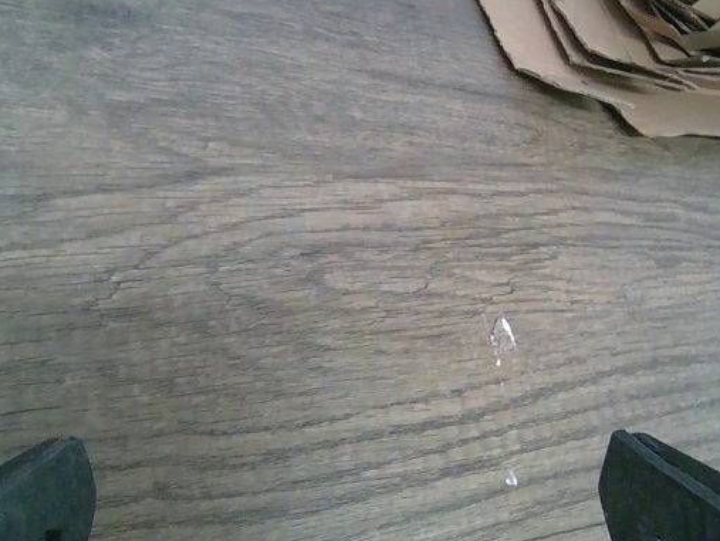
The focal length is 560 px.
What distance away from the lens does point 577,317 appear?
267 millimetres

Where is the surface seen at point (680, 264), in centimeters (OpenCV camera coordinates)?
(18.0, -0.3, 31.5)

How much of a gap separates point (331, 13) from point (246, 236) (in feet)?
0.500

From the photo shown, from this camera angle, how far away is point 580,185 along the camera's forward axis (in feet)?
1.027

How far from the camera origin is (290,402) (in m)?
0.197

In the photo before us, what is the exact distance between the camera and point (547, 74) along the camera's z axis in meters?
0.336

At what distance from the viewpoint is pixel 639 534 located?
85 mm

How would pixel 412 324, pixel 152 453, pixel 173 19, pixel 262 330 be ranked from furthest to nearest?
pixel 173 19, pixel 412 324, pixel 262 330, pixel 152 453

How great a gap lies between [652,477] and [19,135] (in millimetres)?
223

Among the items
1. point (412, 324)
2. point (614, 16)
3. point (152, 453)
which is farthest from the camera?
point (614, 16)

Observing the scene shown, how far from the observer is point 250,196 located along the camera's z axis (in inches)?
8.99

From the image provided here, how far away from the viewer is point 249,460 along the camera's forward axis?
183 millimetres

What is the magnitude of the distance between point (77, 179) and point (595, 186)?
10.47 inches

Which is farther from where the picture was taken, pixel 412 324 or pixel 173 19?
pixel 173 19

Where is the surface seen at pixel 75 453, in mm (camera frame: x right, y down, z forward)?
(-47, 30, 90)

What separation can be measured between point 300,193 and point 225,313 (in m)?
0.065

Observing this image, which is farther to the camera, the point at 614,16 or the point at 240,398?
the point at 614,16

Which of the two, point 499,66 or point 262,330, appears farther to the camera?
point 499,66

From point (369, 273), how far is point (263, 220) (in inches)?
1.93

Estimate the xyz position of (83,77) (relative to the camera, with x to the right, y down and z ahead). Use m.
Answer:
(-0.114, -0.079, 0.223)

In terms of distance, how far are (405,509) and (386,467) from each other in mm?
15

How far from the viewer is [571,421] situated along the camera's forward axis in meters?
0.239

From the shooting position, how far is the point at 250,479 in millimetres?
180
